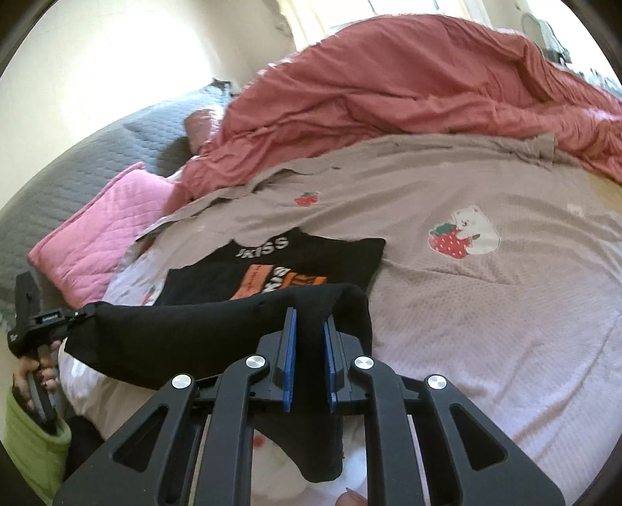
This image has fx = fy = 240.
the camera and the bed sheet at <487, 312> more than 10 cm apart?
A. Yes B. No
A. Yes
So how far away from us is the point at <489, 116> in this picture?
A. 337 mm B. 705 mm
A. 337 mm
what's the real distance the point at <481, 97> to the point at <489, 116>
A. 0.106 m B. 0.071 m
B. 0.071 m
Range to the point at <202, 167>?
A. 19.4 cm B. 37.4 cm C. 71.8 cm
C. 71.8 cm
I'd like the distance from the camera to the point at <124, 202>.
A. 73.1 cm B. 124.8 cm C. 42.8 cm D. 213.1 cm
A. 73.1 cm
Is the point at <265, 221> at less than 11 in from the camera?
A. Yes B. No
B. No
